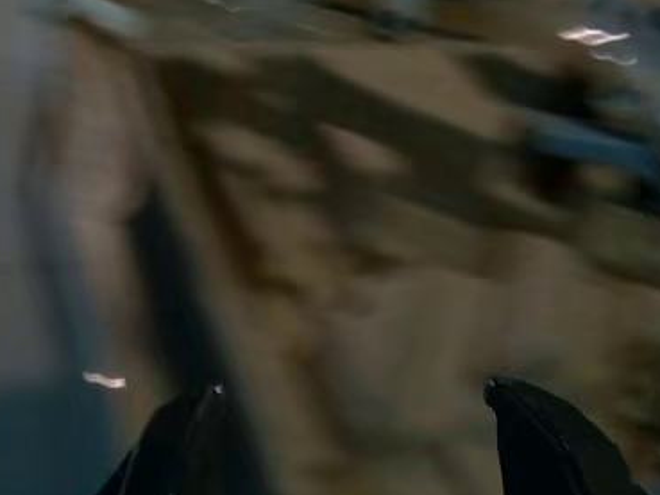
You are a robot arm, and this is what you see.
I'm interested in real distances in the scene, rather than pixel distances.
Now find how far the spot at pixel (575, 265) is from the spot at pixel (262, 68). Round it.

15 centimetres

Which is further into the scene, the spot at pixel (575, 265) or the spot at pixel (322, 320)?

the spot at pixel (575, 265)

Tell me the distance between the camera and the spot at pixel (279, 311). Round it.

25 centimetres

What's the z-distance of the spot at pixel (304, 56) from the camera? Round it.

32 centimetres

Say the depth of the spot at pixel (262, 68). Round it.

31 centimetres

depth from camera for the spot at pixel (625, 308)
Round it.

29 centimetres

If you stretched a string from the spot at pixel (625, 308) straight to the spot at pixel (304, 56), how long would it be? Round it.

17 centimetres

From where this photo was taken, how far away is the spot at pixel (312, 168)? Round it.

31 centimetres

